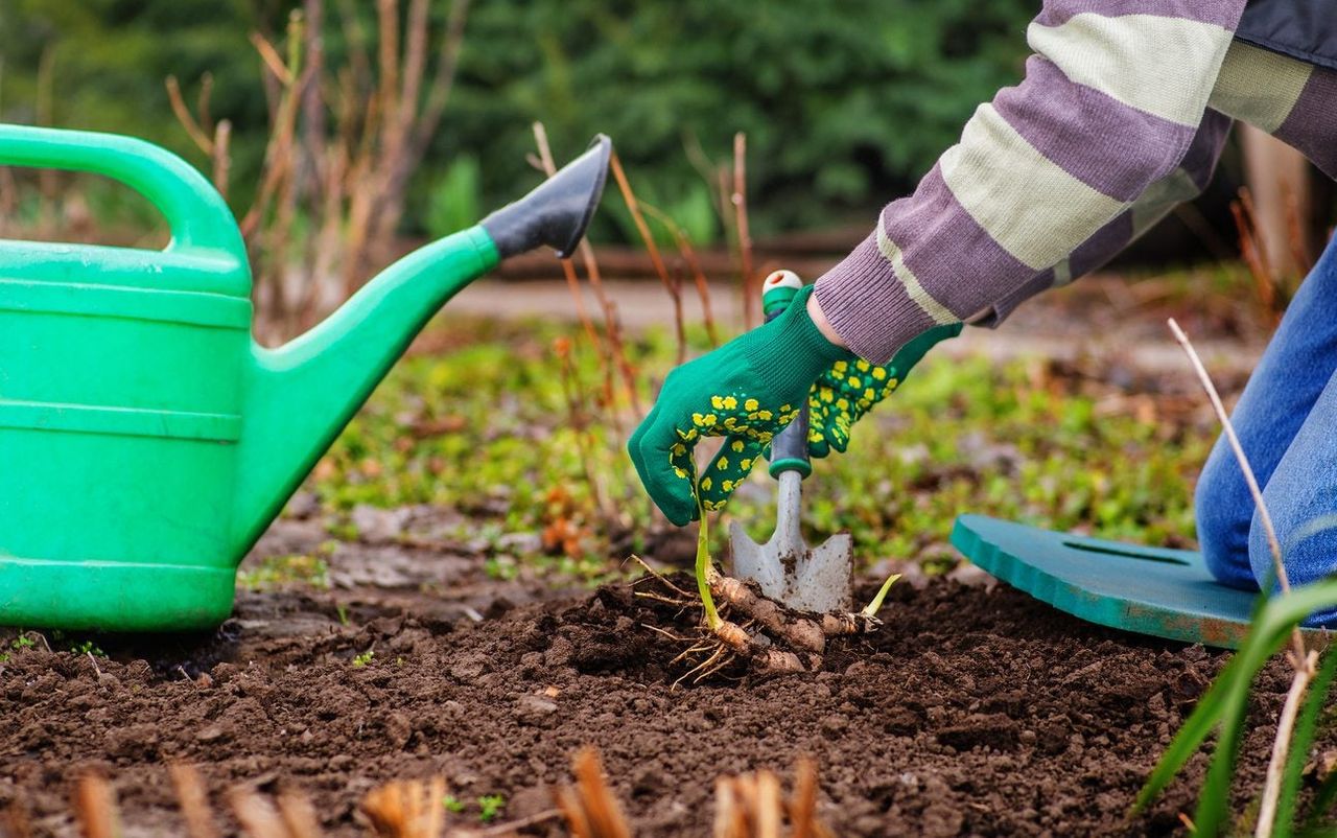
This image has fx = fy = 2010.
Input: What does the knit cuff of sleeve @ [870, 305] measure across? Report lengths in centimeters. Answer in JSON.
Output: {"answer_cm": 7}
Input: What does the garden trowel measure across? Report lengths in centimeters. Answer in JSON.
Output: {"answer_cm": 9}
Input: If you measured straight from the watering can spout @ [381, 335] to the teal foam kneeling pad @ [1110, 582] with a ruler, what would you get? Report lengths in centimeters. Answer in JSON.
Output: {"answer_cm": 58}
Input: I need the length of the black spout nozzle. Report lengths in centimeters. Answer in JSON.
Output: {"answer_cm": 11}
Input: Longest side of the watering can spout — how long? Report lengths in centimeters. Answer in JSON.
Output: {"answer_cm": 42}
